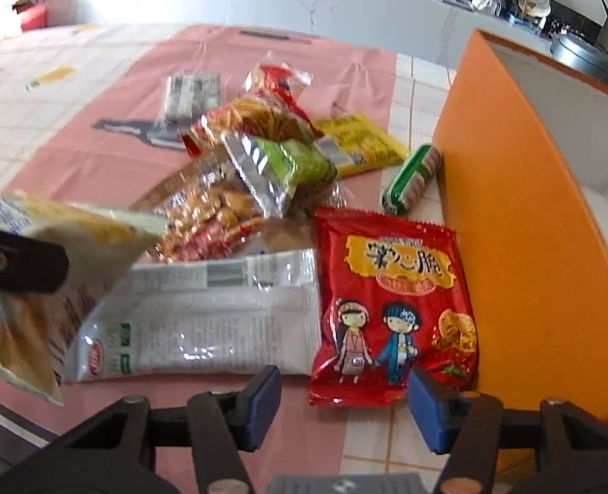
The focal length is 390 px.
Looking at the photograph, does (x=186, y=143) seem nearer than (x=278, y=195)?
No

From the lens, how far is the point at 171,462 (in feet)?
0.488

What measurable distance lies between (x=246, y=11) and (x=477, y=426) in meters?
1.794

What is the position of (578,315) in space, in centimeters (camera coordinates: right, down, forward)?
(9.1, 2.1, 10.8)

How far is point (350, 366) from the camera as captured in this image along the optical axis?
0.169m

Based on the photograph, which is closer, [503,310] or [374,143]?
[503,310]

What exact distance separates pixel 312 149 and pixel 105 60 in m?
0.334

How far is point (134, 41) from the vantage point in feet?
1.470

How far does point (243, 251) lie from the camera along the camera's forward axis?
20.6cm

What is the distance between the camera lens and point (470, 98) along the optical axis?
24.9 centimetres

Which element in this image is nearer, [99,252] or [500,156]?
[99,252]

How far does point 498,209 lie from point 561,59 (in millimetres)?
1508

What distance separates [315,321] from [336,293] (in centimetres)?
1.7

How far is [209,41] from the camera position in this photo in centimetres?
44.4

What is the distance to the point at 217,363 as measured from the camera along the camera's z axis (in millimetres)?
173

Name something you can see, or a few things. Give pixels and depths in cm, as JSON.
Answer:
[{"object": "red snack bag", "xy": [394, 306], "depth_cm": 19.1}, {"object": "open orange box", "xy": [526, 253], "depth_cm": 15.1}, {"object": "white packet", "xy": [204, 326], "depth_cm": 18.0}, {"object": "cloth", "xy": [298, 445], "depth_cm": 16.1}]

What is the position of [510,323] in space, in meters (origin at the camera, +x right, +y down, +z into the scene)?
(0.089, 0.032, 0.153)

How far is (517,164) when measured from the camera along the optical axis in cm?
17.1
